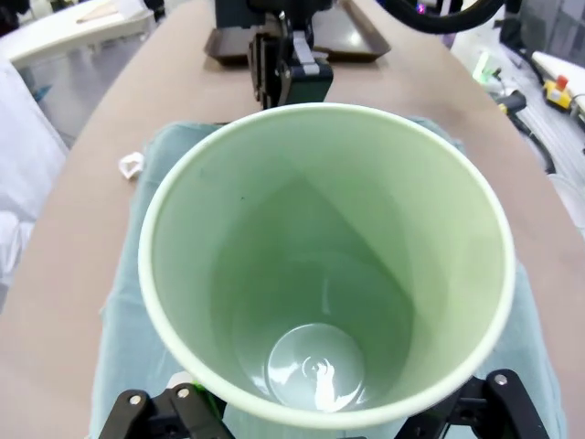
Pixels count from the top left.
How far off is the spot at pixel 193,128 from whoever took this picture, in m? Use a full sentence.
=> The spot at pixel 193,128 appears at a camera distance of 0.316 meters.
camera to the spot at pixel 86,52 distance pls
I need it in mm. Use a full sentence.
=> The z-distance from the camera to the spot at pixel 86,52 is 2720 millimeters.
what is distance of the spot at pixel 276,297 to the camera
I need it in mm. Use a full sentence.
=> Measured from the camera, the spot at pixel 276,297 is 168 millimeters away.
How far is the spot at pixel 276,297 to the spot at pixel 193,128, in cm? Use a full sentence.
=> The distance of the spot at pixel 276,297 from the spot at pixel 193,128 is about 22.0 centimeters.
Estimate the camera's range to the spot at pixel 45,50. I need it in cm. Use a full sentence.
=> The camera sees the spot at pixel 45,50 at a depth of 73.1 centimeters.
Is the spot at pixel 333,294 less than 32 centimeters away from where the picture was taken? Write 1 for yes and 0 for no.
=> 1
